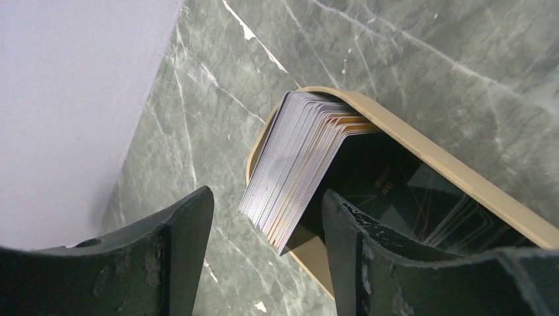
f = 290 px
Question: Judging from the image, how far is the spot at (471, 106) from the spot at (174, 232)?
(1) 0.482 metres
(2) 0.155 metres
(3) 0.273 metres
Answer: 2

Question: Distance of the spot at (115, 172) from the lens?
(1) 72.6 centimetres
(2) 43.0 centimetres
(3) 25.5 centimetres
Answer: 2

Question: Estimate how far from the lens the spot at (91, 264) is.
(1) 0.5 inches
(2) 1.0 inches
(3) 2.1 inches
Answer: 3

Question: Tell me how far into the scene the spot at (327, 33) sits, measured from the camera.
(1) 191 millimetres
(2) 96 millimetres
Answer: 1

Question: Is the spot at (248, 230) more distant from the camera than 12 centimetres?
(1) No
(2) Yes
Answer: 2

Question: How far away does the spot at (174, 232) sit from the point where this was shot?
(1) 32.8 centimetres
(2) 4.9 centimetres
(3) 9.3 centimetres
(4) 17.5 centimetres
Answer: 3

